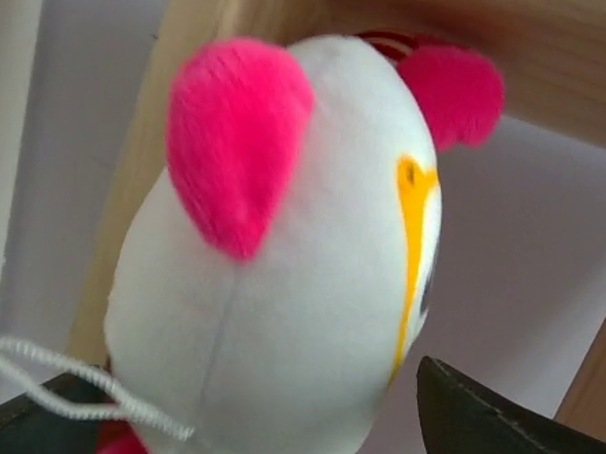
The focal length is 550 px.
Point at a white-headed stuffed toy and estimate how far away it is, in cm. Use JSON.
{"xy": [267, 311], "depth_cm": 11.8}
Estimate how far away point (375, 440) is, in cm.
41.4
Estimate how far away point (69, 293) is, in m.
0.449
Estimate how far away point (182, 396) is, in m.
0.127
